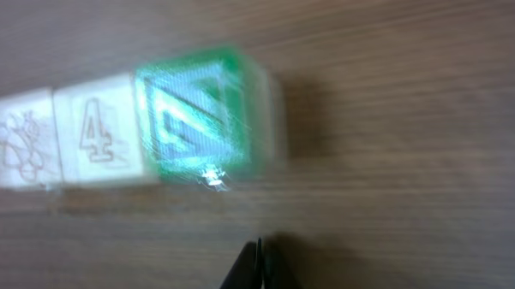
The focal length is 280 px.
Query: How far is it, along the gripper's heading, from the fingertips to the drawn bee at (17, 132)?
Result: 1.1 cm.
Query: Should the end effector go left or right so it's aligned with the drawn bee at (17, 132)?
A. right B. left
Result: B
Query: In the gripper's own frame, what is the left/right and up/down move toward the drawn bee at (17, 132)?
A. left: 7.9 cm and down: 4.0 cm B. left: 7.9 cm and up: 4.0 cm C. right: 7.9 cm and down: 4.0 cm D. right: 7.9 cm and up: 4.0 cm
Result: B
